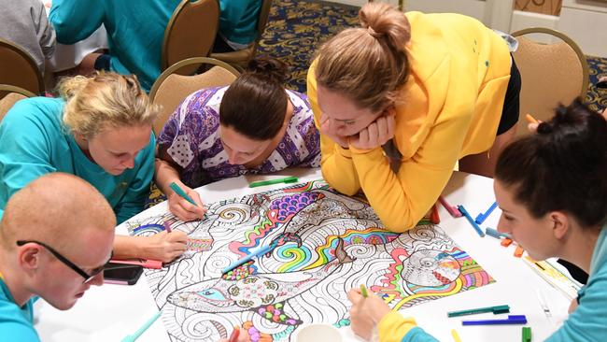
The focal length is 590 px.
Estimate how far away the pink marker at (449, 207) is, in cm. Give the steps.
Edges: (440, 196), (459, 217)
Actual span parallel to the image plane: about 8.3 cm
Span in the image = sqrt((459 - 440)^2 + (217 - 196)^2) = 28 px
Depth = focal length * actual span / span in the image = 590 * 8.3 / 28 = 174.9 cm
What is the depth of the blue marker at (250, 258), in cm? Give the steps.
Edges: (221, 271), (275, 244)
Actual span parallel to the image plane: about 16.2 cm
Span in the image = sqrt((275 - 221)^2 + (271 - 244)^2) = 60 px
Depth = focal length * actual span / span in the image = 590 * 16.2 / 60 = 159.3 cm
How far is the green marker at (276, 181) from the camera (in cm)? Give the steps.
Edges: (249, 184), (298, 178)
Actual span parallel to the image plane: about 16.0 cm
Span in the image = sqrt((298 - 249)^2 + (184 - 178)^2) = 49 px
Depth = focal length * actual span / span in the image = 590 * 16.0 / 49 = 192.7 cm
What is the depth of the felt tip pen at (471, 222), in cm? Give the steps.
Edges: (457, 205), (484, 236)
Actual span parallel to the image plane: about 11.8 cm
Span in the image = sqrt((484 - 457)^2 + (236 - 205)^2) = 41 px
Depth = focal length * actual span / span in the image = 590 * 11.8 / 41 = 169.8 cm
